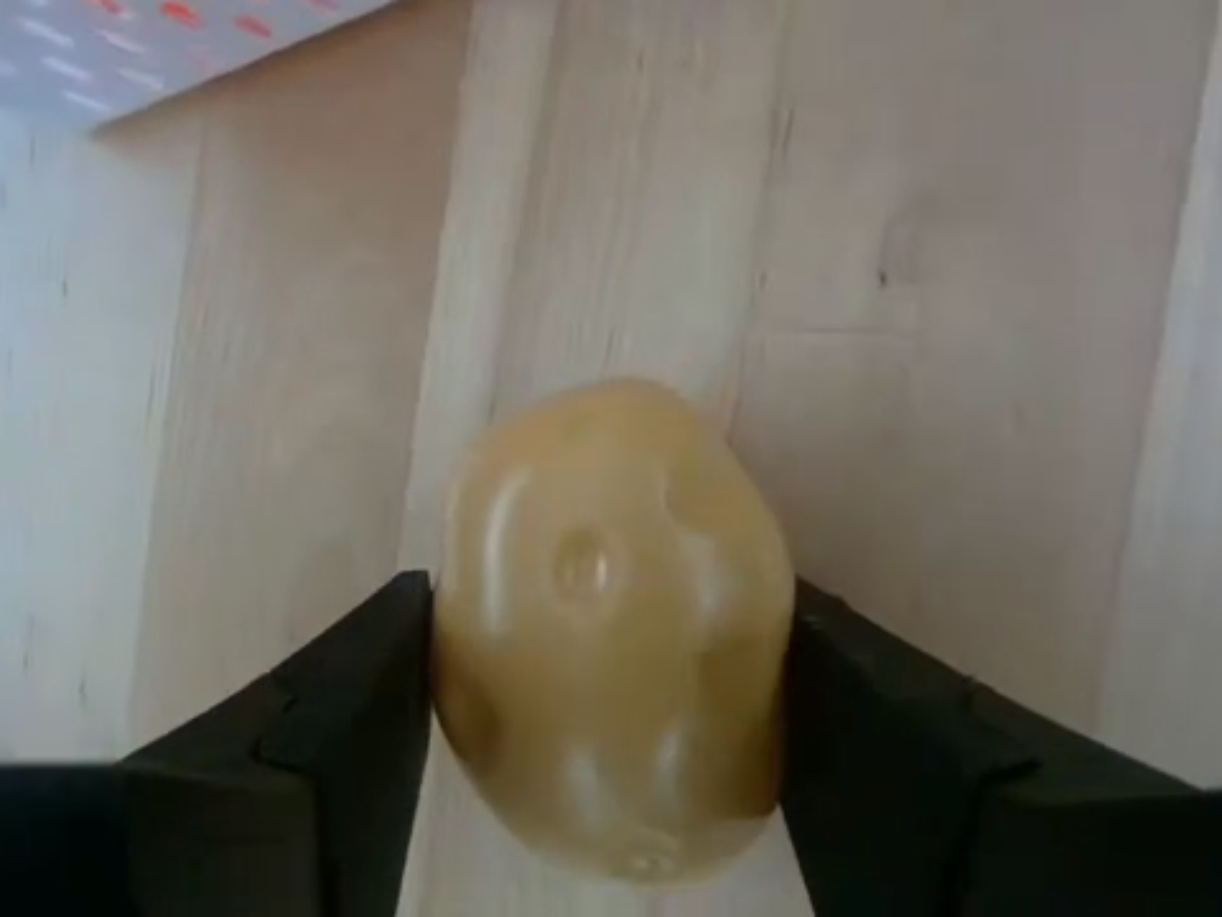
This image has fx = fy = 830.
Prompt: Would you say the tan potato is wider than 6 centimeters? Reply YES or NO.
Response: NO.

